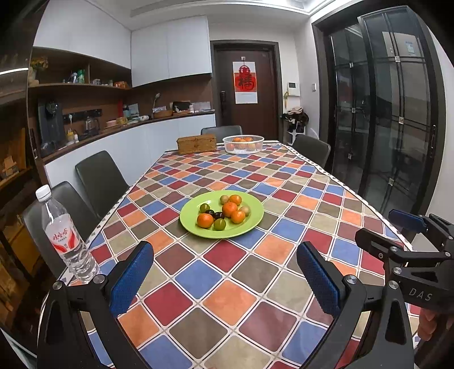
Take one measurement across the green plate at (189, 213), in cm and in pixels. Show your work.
Physical size ≈ 21.8 cm
Edges: (179, 218), (263, 211)
Size in the image = √((263 - 179)² + (218 - 211)²) = 84 px
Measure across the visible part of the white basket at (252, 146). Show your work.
Physical size ≈ 23.0 cm
Edges: (224, 144), (262, 144)
Size in the image = 262 - 224 = 38 px
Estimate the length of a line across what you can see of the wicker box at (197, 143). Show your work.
Physical size ≈ 24.9 cm
Edges: (178, 146), (216, 141)
Size in the image = √((216 - 178)² + (146 - 141)²) = 38 px
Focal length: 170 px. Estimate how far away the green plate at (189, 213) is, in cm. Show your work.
Depth = focal length · physical size / size in the image = 170 · 21.8 / 84 = 44.1 cm
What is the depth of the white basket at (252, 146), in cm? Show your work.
Depth = focal length · physical size / size in the image = 170 · 23.0 / 38 = 102.9 cm
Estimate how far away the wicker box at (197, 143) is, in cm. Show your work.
Depth = focal length · physical size / size in the image = 170 · 24.9 / 38 = 111.4 cm
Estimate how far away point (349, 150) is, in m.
1.50
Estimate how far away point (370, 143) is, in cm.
109.3
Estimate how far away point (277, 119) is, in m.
2.36
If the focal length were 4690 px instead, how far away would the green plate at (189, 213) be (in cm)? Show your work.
Depth = focal length · physical size / size in the image = 4690 · 21.8 / 84 = 1217.2 cm
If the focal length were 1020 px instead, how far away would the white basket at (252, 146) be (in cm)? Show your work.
Depth = focal length · physical size / size in the image = 1020 · 23.0 / 38 = 617.4 cm
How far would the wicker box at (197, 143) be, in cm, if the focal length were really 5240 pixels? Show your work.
Depth = focal length · physical size / size in the image = 5240 · 24.9 / 38 = 3433.6 cm
